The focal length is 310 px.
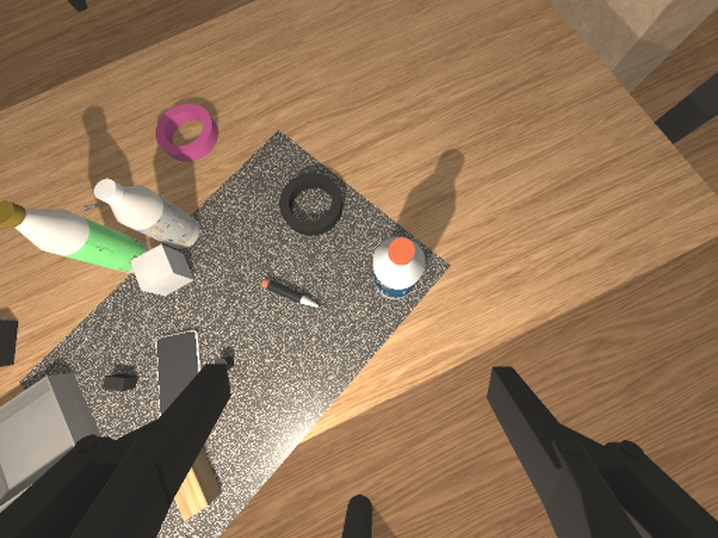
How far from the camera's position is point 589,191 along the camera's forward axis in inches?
20.79

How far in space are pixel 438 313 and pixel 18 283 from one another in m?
0.76

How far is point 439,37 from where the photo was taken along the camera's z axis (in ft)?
2.04

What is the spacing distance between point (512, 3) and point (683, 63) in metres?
1.46

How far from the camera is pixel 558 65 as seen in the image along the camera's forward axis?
589mm

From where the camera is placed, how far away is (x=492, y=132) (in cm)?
56.6

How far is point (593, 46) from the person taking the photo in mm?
971

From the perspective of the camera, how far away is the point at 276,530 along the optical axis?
42.86 inches

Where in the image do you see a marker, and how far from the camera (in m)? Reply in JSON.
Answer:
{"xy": [288, 293], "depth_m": 0.506}

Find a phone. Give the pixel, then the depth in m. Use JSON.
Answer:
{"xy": [177, 364], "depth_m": 0.500}

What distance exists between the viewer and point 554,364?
115.0 centimetres

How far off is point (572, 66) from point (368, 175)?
45.0 cm

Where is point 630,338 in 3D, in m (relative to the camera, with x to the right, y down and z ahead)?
(1.025, 0.262, 1.153)

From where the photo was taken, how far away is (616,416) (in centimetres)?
109.7

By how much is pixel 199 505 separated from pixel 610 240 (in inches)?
29.33

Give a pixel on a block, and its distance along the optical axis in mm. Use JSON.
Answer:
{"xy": [197, 488], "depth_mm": 428}

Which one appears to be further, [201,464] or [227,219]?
[227,219]

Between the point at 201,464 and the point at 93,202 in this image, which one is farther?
the point at 93,202

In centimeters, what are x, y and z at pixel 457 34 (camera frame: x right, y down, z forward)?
(20.1, -47.8, 62.2)

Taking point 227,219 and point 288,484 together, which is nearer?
point 227,219

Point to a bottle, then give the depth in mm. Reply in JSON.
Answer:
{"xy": [394, 271], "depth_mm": 373}
